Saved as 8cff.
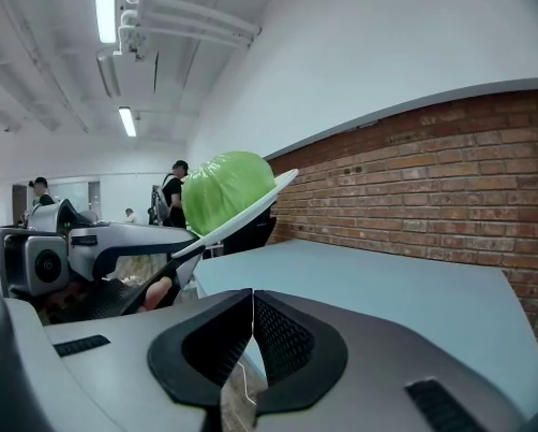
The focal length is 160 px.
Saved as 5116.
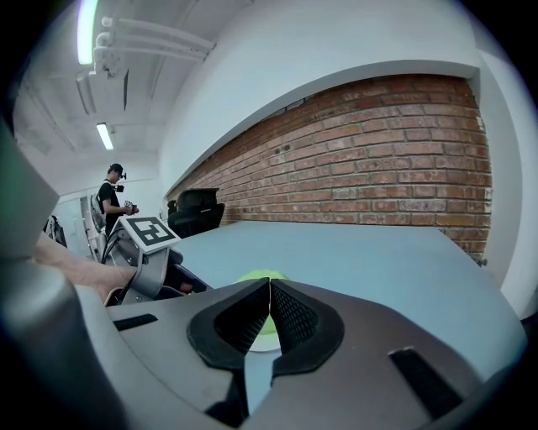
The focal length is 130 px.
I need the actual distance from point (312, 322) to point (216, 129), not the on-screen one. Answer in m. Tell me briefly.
Approximately 1.16 meters.
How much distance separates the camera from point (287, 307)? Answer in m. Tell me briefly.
0.08 meters from the camera.
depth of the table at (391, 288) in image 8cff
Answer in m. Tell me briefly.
Close to 0.44 meters.
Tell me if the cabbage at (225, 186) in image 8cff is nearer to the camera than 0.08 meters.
no
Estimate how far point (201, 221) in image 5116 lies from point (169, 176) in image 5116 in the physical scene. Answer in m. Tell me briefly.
~2.14 meters
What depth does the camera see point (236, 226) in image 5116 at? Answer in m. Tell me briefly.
Depth: 0.85 meters.
